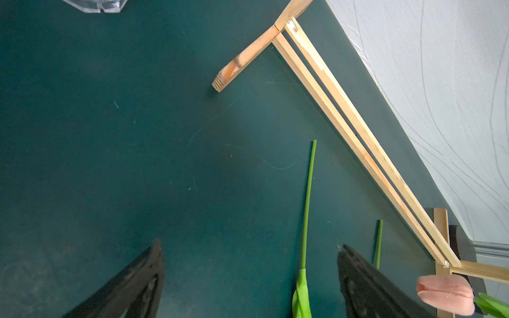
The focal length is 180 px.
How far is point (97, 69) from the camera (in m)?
0.144
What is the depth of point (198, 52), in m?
0.195
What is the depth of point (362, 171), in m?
0.325
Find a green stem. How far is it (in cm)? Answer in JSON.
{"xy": [313, 148], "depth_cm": 26.2}
